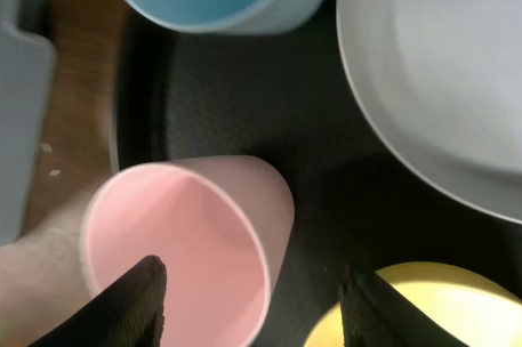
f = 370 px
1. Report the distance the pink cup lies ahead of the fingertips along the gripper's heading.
7.9 centimeters
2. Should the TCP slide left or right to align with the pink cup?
left
